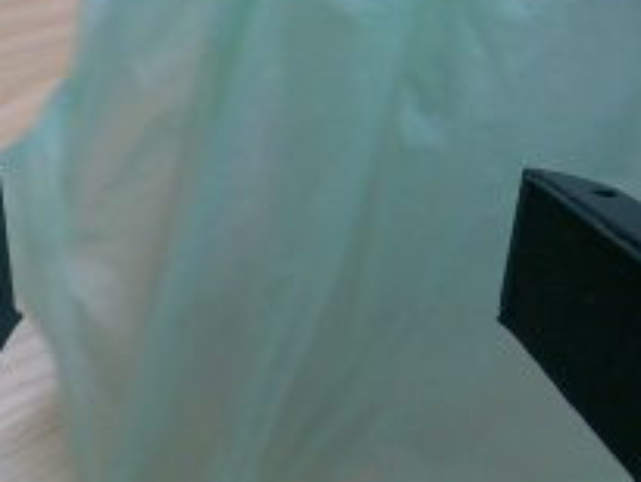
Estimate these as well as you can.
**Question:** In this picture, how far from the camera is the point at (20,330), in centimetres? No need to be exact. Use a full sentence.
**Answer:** In camera coordinates, the point at (20,330) has a depth of 22 cm.

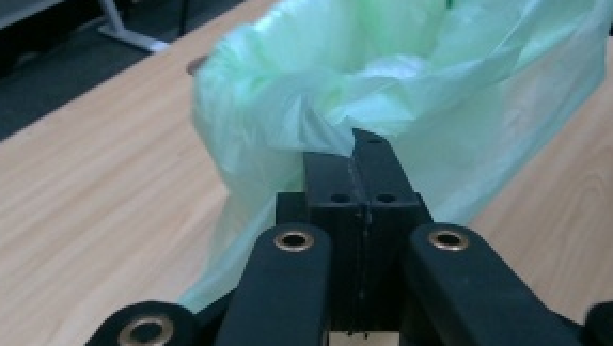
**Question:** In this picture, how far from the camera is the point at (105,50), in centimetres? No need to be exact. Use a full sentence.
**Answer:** In camera coordinates, the point at (105,50) has a depth of 203 cm.

